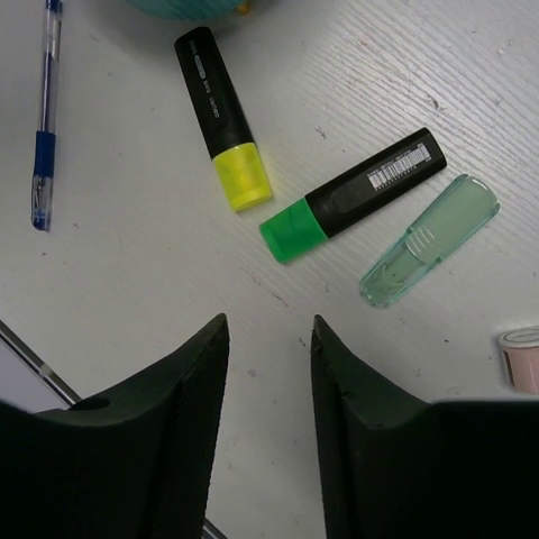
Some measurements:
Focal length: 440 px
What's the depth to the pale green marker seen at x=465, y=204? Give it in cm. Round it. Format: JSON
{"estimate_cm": 22}
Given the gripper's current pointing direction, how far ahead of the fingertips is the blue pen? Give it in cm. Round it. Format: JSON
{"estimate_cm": 16}
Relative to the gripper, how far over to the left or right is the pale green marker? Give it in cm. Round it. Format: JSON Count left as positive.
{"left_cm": -9}
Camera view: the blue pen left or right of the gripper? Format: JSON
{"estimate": "left"}
